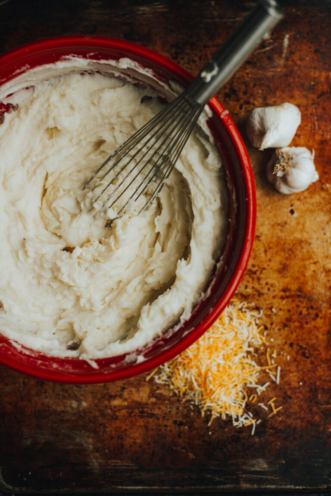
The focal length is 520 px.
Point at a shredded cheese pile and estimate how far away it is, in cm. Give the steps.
Pixel: (222, 367)
Edge pixels: (198, 404), (257, 312)
Span in the image = √((257 - 198)² + (404 - 312)²) = 109 px
Actual span ≈ 9.3 cm
Distance from the camera = focal length · actual span / span in the image = 520 · 9.3 / 109 = 44.4 cm
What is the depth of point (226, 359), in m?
0.44
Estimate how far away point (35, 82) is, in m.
0.40
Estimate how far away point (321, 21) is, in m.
0.44
